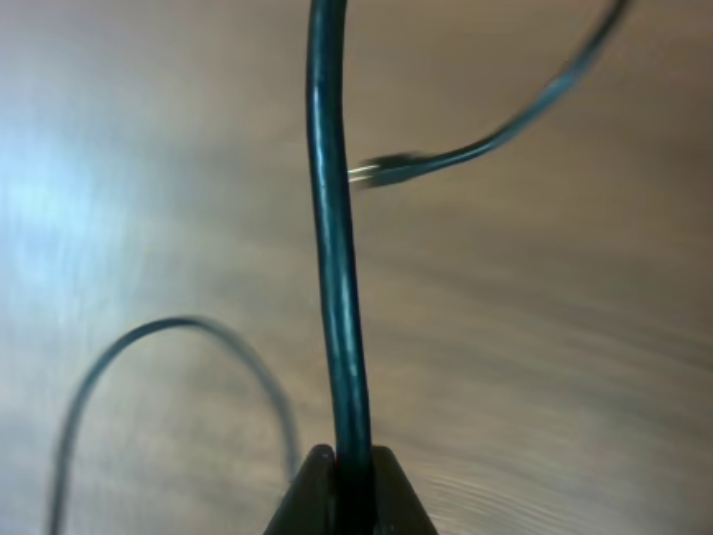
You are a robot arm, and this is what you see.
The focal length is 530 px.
**Find the depth of the point at (597, 463). Round it. Answer in a sentence.**
The camera is 32cm from the point at (597, 463).

**From this vantage point, how far off is the point at (40, 73)? Round it. Answer in a sentence.**
The depth is 36cm.

**What's the range from the camera to the point at (415, 46)? Round it. Tell me briefly.**
About 36cm from the camera.

**What distance separates the point at (481, 480) from the point at (40, 73)? Round it. Tell me briefly.**
Just about 39cm.

